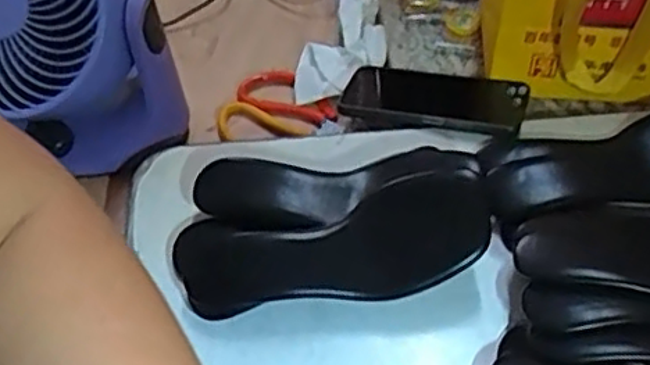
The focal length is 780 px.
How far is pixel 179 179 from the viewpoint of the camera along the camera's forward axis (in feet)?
2.137

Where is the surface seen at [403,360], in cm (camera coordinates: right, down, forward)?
(5.6, 12.7, 55.1)

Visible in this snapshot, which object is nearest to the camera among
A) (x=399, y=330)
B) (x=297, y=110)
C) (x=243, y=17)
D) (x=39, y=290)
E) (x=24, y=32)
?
(x=39, y=290)

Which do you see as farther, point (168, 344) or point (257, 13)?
point (257, 13)

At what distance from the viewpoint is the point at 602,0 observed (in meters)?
0.652

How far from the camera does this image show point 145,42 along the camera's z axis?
25.75 inches

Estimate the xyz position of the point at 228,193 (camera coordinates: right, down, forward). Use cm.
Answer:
(-7.5, 0.9, 60.3)

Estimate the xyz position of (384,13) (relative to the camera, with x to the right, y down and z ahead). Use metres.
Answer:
(0.060, -0.172, 0.805)

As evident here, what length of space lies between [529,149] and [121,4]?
354mm

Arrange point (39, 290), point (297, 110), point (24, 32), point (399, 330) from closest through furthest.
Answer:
1. point (39, 290)
2. point (399, 330)
3. point (24, 32)
4. point (297, 110)

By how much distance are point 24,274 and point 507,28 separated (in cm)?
50.1

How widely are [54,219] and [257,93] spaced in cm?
48.5

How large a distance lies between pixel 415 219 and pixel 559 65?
235 millimetres

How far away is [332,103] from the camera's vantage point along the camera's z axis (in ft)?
2.473

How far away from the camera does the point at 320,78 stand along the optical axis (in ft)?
2.542

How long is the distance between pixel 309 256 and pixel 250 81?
28.8 centimetres

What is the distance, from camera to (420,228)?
1.821ft

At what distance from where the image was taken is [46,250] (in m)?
0.305

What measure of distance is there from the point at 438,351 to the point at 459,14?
14.37 inches

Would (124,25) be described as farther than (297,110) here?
No

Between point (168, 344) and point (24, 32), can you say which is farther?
point (24, 32)

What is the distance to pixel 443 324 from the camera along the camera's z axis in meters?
0.566

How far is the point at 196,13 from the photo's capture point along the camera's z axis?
2.864 feet
